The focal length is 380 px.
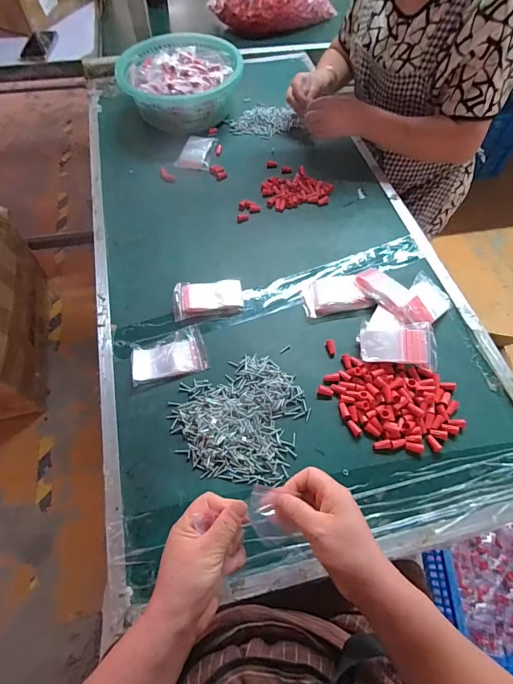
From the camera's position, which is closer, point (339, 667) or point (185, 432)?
point (339, 667)

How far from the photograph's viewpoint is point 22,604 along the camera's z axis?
3.434ft

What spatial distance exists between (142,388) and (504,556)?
109.1cm

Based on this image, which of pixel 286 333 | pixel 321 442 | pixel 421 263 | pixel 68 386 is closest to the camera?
pixel 321 442

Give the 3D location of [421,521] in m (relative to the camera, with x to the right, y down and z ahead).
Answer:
(0.207, 0.224, 0.475)

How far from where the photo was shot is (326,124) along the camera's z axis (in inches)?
30.62

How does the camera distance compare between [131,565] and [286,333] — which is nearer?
[131,565]

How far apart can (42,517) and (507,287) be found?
77.52 inches

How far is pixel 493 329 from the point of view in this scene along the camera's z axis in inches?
58.90

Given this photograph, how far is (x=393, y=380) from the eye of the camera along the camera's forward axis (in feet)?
1.83

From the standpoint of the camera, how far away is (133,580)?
441mm

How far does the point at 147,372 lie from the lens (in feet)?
1.86

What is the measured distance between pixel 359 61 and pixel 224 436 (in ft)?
2.90

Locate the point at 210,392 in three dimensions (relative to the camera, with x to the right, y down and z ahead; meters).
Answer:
(-0.068, 0.074, 0.555)

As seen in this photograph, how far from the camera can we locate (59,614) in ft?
3.37

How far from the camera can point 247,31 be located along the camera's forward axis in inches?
44.71

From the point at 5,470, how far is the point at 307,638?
1.23 meters

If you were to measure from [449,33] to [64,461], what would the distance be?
147.6cm

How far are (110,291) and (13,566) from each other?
965 millimetres

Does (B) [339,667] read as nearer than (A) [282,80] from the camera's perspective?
Yes

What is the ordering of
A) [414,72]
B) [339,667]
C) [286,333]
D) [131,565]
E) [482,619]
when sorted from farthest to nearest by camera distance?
[482,619] > [414,72] > [286,333] > [131,565] > [339,667]

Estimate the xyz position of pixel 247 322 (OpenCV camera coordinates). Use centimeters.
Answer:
(-1.4, -3.1, 61.4)

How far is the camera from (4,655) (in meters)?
0.99
